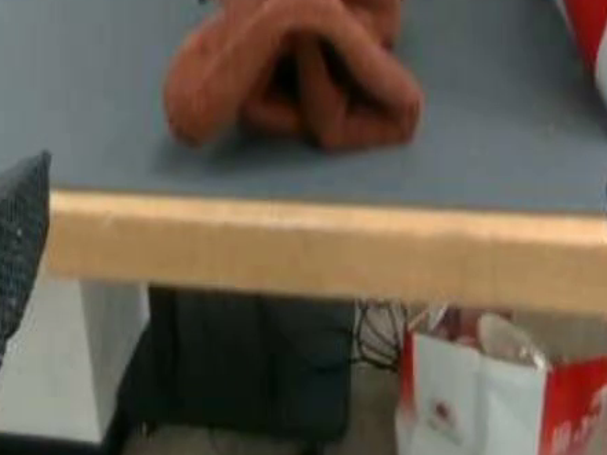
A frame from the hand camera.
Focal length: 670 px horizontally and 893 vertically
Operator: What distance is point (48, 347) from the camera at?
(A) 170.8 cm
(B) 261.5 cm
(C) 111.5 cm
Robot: C
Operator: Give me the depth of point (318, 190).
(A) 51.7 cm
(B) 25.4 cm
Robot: B
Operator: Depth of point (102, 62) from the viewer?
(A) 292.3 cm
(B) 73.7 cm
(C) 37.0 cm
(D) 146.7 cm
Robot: C
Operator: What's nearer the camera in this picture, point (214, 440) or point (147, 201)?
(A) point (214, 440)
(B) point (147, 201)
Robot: B
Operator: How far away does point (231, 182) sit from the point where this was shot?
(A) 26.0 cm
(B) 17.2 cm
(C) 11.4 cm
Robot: A
